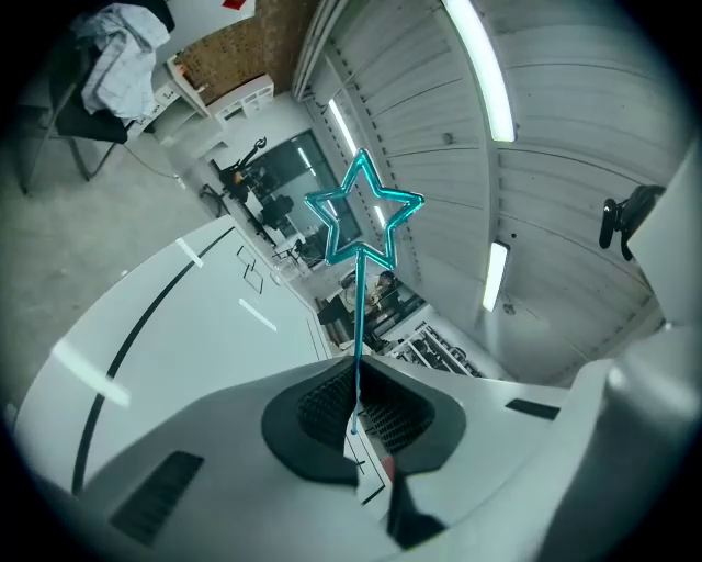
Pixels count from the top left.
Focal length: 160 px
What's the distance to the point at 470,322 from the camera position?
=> 3.34 metres
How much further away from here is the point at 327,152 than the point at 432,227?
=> 1.12 metres
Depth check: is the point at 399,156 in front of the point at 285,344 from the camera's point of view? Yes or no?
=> no
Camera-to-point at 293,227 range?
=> 4.76 metres
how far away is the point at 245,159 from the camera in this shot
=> 1.87 metres
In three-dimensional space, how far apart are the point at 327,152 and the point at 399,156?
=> 2.65 metres
